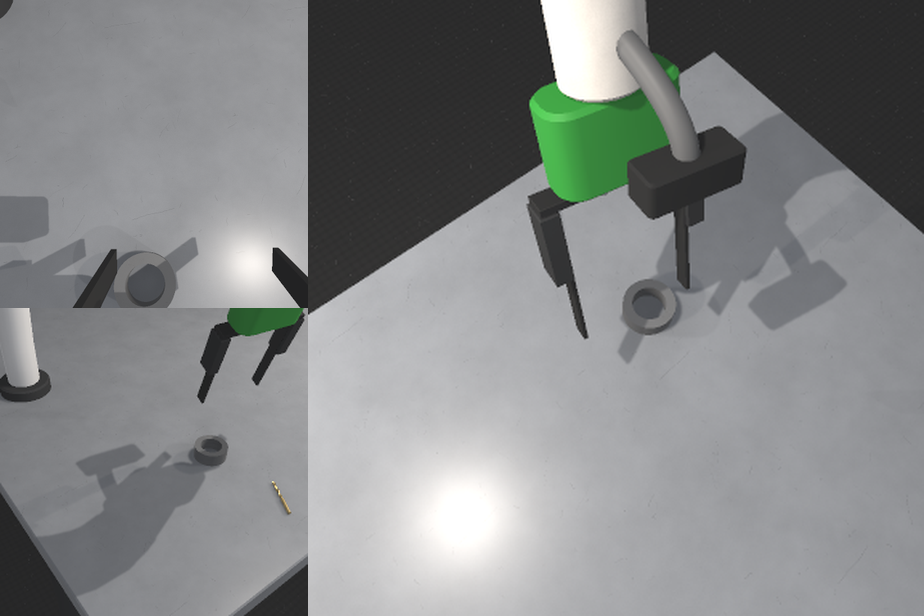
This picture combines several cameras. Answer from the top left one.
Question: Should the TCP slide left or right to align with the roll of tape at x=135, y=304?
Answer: Left

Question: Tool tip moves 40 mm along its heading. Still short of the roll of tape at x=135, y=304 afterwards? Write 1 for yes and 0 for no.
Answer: 1

